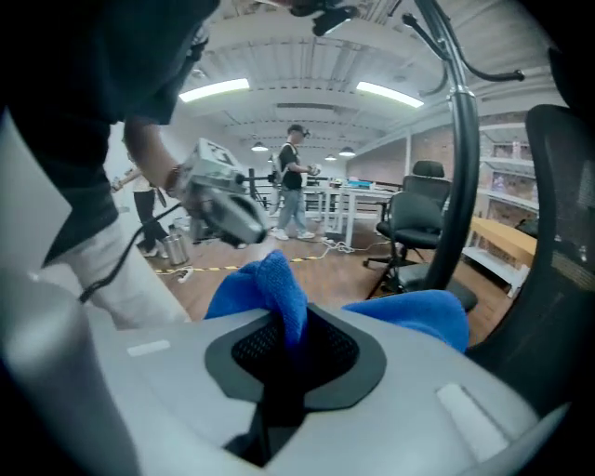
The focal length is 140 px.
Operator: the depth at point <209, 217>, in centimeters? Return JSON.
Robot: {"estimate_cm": 15.7}
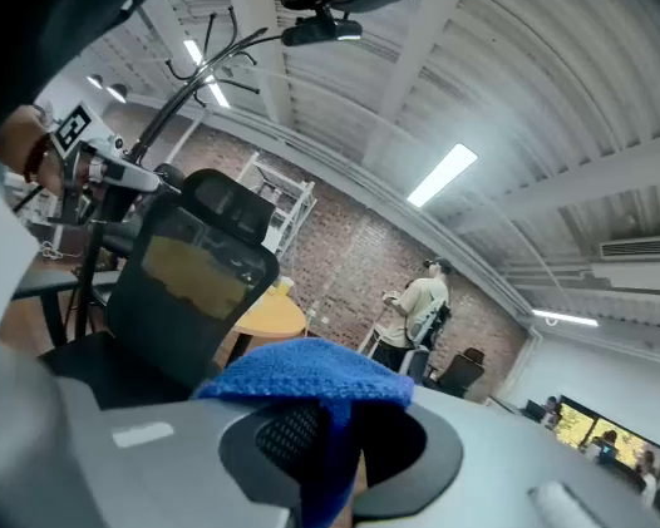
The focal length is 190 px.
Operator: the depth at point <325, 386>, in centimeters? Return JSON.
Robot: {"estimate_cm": 7.2}
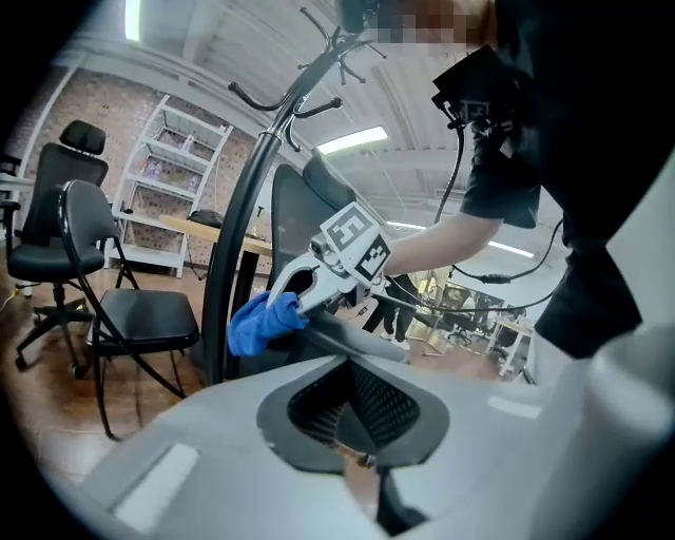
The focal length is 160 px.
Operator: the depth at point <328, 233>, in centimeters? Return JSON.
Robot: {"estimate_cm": 17.9}
